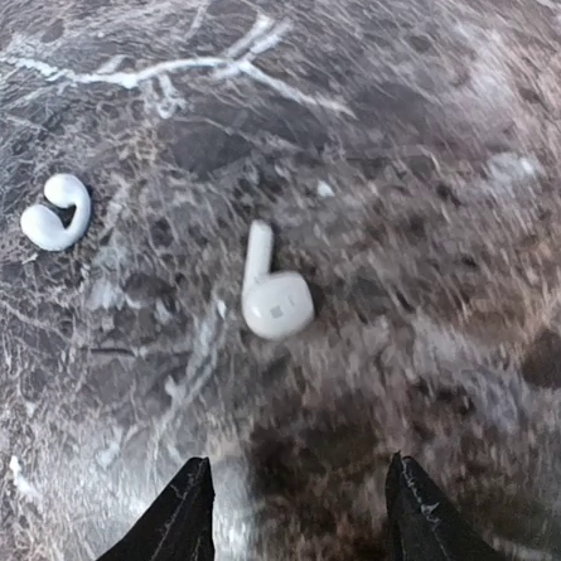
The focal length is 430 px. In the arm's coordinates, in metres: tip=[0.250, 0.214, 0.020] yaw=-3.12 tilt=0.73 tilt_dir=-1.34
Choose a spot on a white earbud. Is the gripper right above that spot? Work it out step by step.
White earbud: at (64, 189)
Going straight down, the gripper lands at: (308, 467)
Error right in the image ≈ -0.082 m
Error up in the image ≈ 0.084 m
Image right, in the arm's axes = (cos(yaw), sin(yaw)) = (cos(-3.12), sin(-3.12)) = (-1.000, -0.022)
Image up, in the arm's axes = (-sin(yaw), cos(yaw)) = (0.022, -1.000)
Move = error right × image right + error up × image up = -0.082 × (-1.000, -0.022) + 0.084 × (0.022, -1.000) = (0.084, -0.082) m
New position = tip + move = (0.250, 0.214) + (0.084, -0.082) = (0.334, 0.132) m
Length of the move = √(0.084² + (-0.082)²) = 0.117 m
Lined up (within 0.02 m)? 0.117 ≥ 0.02, so no
